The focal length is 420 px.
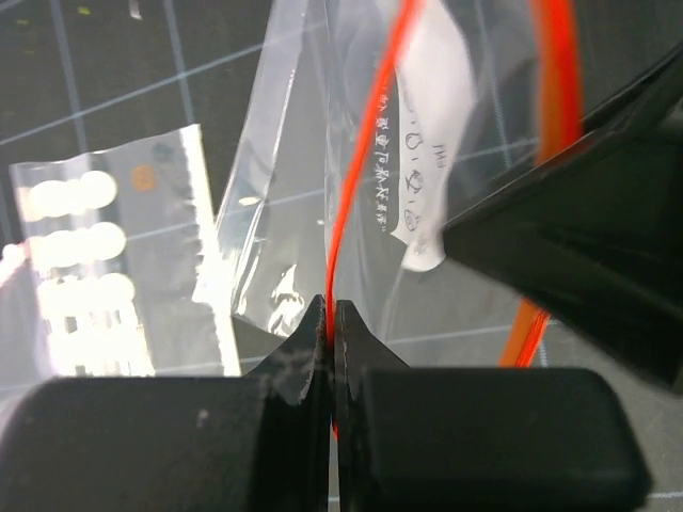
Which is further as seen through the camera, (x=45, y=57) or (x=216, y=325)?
(x=45, y=57)

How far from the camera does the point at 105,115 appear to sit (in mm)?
329

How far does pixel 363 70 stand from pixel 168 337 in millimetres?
243

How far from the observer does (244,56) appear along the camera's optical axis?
11.48 inches

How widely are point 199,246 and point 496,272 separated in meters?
0.239

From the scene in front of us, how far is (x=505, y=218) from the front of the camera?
0.391ft

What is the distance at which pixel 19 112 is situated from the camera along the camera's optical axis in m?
0.354

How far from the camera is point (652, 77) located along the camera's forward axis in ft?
0.351

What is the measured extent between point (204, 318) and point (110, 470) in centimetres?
29.7

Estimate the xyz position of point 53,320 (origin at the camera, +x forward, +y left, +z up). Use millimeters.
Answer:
(347, 242, -52)

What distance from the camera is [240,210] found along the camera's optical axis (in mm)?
301

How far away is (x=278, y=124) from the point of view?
288mm

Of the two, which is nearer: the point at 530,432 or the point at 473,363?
the point at 530,432

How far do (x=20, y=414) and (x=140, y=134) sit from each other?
33.0cm

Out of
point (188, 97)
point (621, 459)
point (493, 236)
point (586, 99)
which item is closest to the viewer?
point (621, 459)

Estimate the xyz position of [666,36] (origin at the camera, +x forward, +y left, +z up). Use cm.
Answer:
(22.2, -17.3, 11.8)

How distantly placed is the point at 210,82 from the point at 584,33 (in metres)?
0.241

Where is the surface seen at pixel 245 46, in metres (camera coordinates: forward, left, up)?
(0.291, 0.067, 0.148)

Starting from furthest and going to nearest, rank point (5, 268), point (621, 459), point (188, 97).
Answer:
point (5, 268) → point (188, 97) → point (621, 459)

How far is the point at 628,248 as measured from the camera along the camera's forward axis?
0.099 m

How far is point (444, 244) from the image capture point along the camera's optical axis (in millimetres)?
144

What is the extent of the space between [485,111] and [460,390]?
0.248m

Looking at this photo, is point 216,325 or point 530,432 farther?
point 216,325
